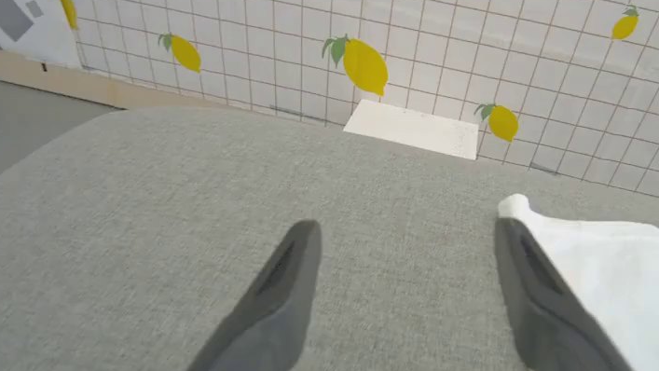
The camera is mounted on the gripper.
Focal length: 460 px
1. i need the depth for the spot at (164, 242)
From the viewpoint of this photo, the spot at (164, 242) is 23.6 cm away.
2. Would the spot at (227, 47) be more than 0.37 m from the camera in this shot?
yes
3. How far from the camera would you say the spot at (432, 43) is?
The estimated depth of the spot at (432, 43) from the camera is 74.4 cm.
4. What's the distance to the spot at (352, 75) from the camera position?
The distance between the lens and the spot at (352, 75) is 82.0 cm.
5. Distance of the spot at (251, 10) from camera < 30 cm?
no
